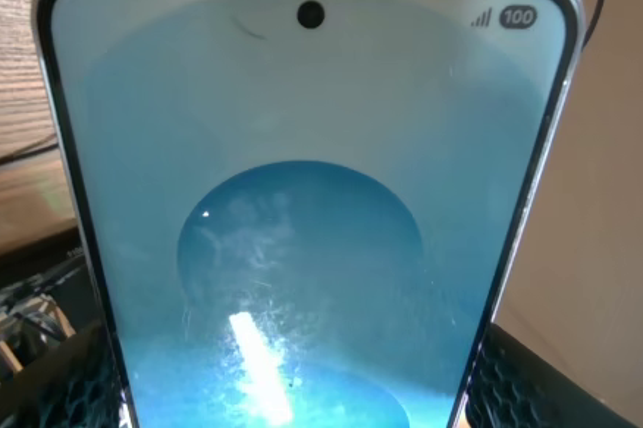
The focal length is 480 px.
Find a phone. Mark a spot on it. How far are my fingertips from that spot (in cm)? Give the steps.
Where the fingertips would meet: pixel (291, 345), depth ≈ 9.5 cm
Phone: pixel (306, 107), depth ≈ 6.5 cm
Ahead = object depth - fingertip depth = 6.5 - 9.5 = -3.0 cm
Right of the fingertips ≈ 0.2 cm
Down from the fingertips ≈ -4.3 cm
Distance = sqrt(ahead^2 + right^2 + down^2) = sqrt((-3.0)^2 + 0.2^2 + (-4.3)^2) = 5.2 cm
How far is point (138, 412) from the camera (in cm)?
9.1
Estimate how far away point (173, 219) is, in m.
0.07
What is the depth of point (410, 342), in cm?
8.4
